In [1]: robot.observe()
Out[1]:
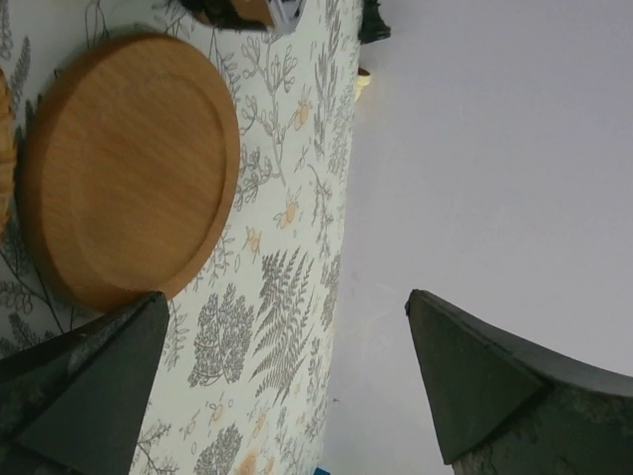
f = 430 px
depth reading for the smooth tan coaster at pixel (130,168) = 12 cm
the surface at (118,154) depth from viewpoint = 12 cm
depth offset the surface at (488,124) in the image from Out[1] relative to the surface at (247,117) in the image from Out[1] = 12 cm
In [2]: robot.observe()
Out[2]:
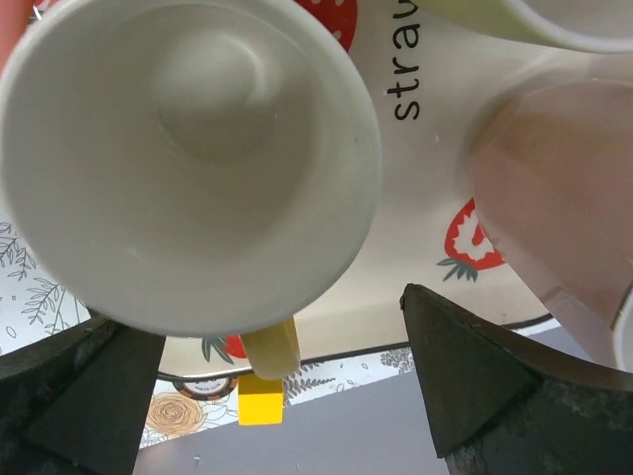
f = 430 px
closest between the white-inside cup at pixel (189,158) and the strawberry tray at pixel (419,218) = the white-inside cup
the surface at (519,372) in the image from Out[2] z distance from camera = 8 cm
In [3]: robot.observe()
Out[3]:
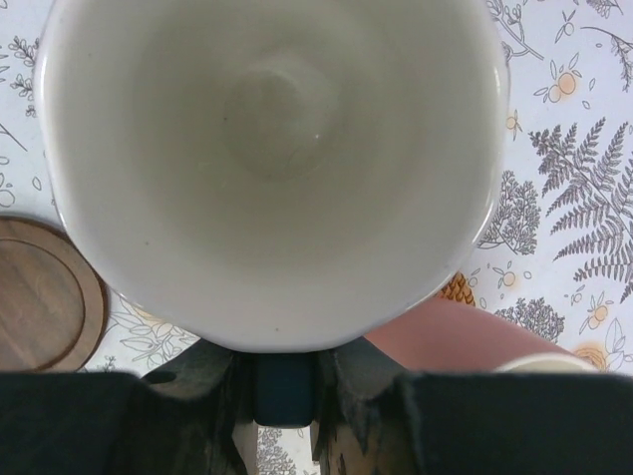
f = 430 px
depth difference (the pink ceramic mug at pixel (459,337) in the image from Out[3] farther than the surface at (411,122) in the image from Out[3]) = 9 cm
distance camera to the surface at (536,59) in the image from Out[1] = 28 cm
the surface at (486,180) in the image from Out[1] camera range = 33 cm
